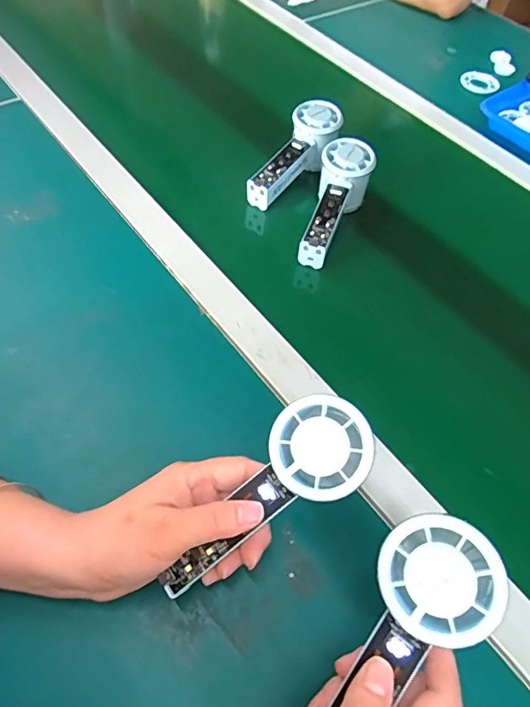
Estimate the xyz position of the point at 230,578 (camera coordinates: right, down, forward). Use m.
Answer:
(-0.023, 0.154, 0.328)

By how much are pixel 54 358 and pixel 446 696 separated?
14.30 inches

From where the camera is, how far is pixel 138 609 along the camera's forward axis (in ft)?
1.03

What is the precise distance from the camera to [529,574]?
1.06m

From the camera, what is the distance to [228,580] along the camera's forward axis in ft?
1.07

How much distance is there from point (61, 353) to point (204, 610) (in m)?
0.24

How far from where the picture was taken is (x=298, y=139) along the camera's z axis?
1.829 ft

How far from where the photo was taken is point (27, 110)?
607 millimetres

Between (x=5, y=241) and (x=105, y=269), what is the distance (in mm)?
113

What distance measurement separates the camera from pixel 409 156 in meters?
0.94

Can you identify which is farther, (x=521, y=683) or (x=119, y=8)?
(x=119, y=8)

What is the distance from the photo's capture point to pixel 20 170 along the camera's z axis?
54.1 centimetres

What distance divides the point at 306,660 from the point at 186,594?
0.09 m

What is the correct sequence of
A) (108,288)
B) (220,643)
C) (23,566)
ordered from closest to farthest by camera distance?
(23,566) → (220,643) → (108,288)

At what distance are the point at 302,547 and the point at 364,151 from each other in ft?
1.33

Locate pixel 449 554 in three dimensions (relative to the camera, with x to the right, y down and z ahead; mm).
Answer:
(89, 97, 231)

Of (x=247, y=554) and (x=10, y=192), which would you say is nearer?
(x=247, y=554)

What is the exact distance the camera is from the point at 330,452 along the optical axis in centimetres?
26.7

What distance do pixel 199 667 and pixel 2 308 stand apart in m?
0.34

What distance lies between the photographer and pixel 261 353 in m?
0.43

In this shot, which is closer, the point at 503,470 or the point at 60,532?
the point at 60,532

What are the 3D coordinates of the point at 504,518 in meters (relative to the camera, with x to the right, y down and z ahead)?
(0.551, 0.380, 1.104)

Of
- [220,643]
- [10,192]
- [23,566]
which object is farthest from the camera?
[10,192]
